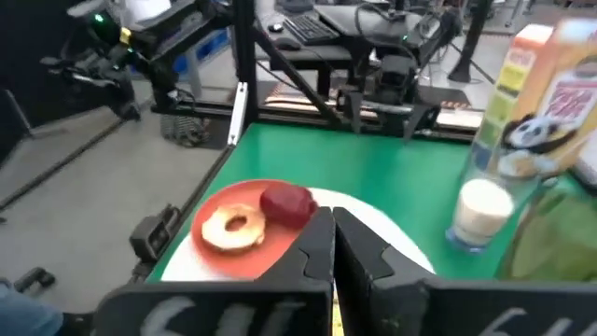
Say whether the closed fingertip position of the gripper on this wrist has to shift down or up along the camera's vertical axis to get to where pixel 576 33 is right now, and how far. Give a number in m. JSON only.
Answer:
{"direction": "up", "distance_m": 0.208}

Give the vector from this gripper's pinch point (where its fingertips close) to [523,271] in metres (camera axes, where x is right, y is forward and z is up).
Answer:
(0.248, 0.236, -0.099)

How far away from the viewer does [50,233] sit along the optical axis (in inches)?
55.90

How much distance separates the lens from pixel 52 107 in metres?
2.21

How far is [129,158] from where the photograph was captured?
1.96 meters

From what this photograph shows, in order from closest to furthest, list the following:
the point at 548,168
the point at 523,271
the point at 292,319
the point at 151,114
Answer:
the point at 292,319 → the point at 523,271 → the point at 548,168 → the point at 151,114

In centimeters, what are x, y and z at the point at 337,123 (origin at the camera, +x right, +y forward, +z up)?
(9.3, 75.9, 11.5)

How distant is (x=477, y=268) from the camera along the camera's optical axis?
0.44m

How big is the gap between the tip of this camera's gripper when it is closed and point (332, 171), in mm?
530

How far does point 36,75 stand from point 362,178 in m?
2.55

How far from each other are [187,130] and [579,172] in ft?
6.89

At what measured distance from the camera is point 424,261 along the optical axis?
1.473 ft

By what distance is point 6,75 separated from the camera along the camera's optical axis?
6.329ft

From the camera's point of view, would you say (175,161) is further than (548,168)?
Yes

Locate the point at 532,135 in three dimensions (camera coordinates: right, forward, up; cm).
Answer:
(39.5, 50.8, 5.7)

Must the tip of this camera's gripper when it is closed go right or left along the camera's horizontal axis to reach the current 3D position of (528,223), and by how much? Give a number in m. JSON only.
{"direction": "right", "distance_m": 0.241}

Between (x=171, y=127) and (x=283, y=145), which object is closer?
(x=283, y=145)

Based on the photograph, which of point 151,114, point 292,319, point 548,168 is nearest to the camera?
point 292,319

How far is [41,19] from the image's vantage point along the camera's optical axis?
2050 millimetres

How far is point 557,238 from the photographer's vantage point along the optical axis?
0.988ft

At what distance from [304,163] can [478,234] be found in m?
0.35

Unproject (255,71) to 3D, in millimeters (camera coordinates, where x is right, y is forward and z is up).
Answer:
(-105, 707, 230)

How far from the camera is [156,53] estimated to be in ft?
2.45

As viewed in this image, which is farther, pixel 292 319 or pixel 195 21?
pixel 195 21

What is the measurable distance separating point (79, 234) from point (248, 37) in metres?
1.35

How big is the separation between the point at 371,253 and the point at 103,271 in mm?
1534

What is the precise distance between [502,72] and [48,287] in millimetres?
1654
